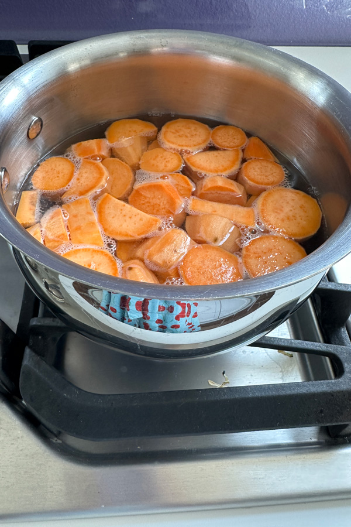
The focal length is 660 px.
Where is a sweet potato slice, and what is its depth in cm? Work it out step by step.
Location: (289, 212)
Opposite edges: (257, 199), (320, 225)
Size in the image = sqrt((320 - 257)^2 + (225 - 199)^2) = 68 px
True size: about 4.5 cm
Distance from the camera = focal length * true size / size in the image = 660 * 4.5 / 68 = 43.7 cm
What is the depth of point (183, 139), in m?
0.480
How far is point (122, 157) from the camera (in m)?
0.472
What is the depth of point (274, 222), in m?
0.433
